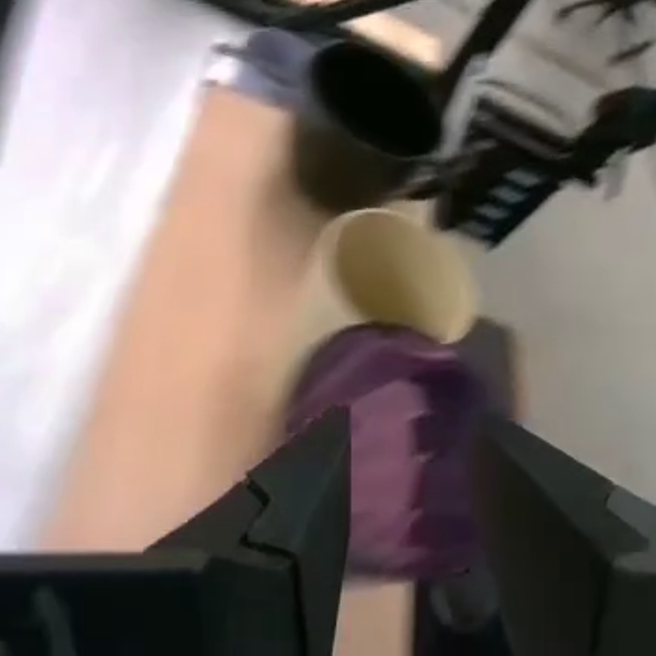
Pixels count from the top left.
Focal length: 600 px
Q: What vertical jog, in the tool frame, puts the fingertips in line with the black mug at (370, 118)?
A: up: 5.0 centimetres
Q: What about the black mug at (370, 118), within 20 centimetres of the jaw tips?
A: no
